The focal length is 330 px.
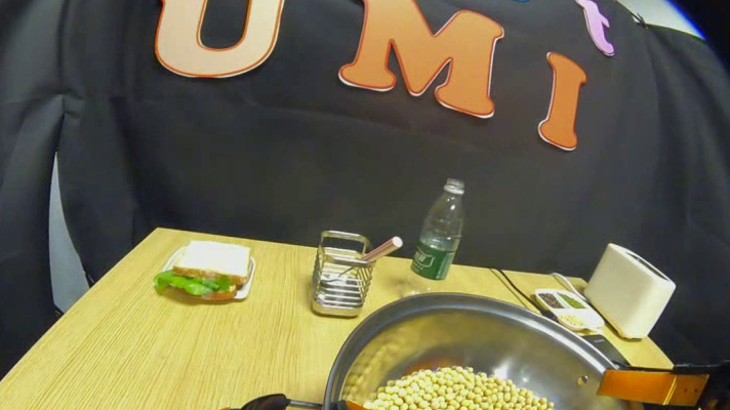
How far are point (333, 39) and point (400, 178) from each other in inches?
15.01

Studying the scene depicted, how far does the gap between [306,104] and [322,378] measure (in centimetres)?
58.5

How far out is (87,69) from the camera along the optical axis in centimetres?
50.3

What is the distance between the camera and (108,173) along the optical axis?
0.61 metres

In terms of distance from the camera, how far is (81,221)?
0.57 m

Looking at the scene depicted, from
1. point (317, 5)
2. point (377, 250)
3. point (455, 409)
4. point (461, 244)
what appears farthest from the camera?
point (461, 244)

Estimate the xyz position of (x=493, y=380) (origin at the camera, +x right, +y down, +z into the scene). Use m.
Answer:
(0.128, 0.168, 0.241)

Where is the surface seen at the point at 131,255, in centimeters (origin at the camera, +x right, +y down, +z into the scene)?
(-39.3, 8.9, 44.8)

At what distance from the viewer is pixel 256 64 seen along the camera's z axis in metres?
0.61

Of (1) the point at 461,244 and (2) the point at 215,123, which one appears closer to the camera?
(2) the point at 215,123

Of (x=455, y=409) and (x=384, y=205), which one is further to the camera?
(x=384, y=205)

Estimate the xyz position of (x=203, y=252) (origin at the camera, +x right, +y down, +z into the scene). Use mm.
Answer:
(-241, 78, 444)

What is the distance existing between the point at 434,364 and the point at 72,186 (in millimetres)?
825

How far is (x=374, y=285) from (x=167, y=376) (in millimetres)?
389

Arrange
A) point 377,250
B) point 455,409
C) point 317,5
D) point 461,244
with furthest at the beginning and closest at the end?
point 461,244, point 317,5, point 377,250, point 455,409

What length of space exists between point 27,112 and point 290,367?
0.78m

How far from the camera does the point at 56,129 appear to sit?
0.48 m

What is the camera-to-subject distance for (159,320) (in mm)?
322

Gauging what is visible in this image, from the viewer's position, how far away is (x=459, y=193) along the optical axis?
0.50 m

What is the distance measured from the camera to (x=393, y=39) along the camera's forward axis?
64.2 centimetres

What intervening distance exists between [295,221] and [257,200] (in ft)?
0.34

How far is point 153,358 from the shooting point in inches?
10.14

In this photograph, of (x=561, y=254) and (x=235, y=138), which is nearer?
(x=235, y=138)
